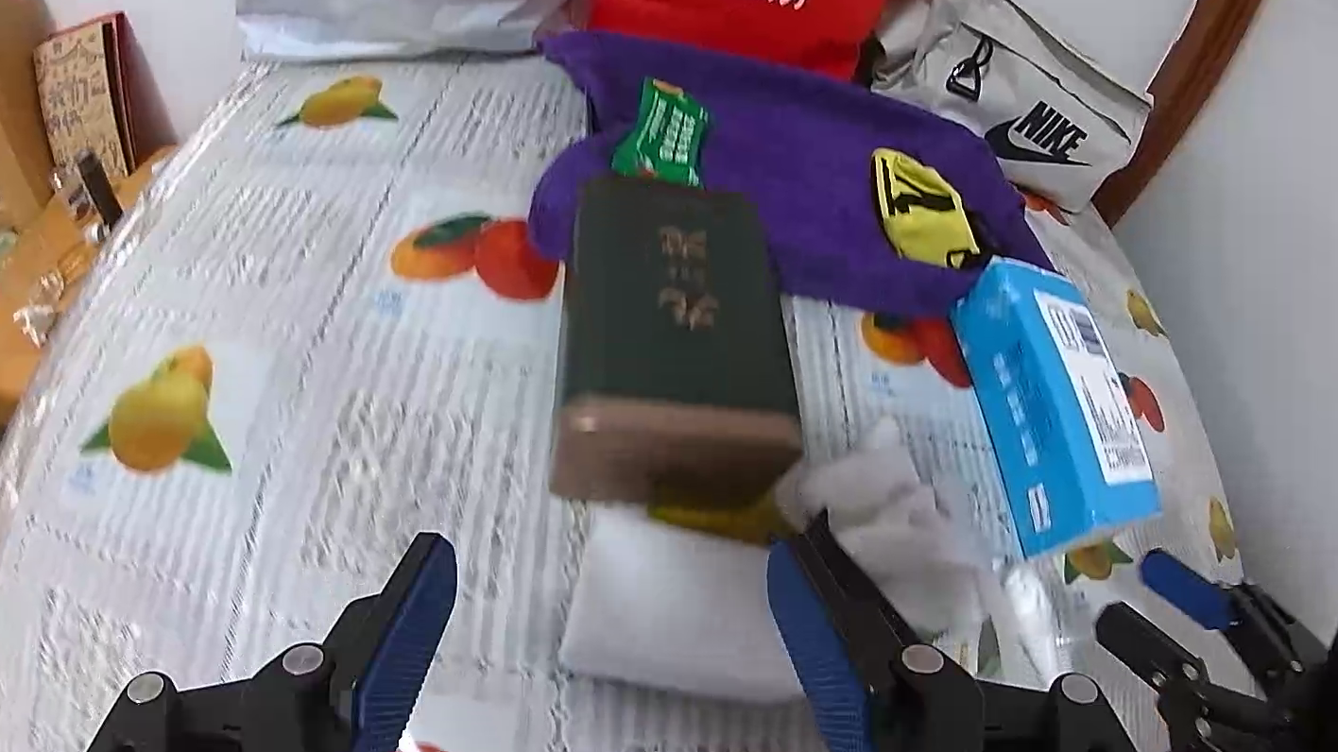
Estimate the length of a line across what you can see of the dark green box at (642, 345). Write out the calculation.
Actual size ≈ 7.8 cm
Opposite edges: (561, 339), (791, 356)
Size in the image = √((791 − 561)² + (356 − 339)²) = 231 px
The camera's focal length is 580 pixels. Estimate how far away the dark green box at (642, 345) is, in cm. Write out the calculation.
Distance from the camera = focal length × actual size ÷ size in the image = 580 × 7.8 ÷ 231 = 19.6 cm
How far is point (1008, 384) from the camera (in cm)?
25.8
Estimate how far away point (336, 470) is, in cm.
20.5
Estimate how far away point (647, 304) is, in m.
0.193
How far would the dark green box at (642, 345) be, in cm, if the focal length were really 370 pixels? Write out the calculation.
Distance from the camera = focal length × actual size ÷ size in the image = 370 × 7.8 ÷ 231 = 12.5 cm
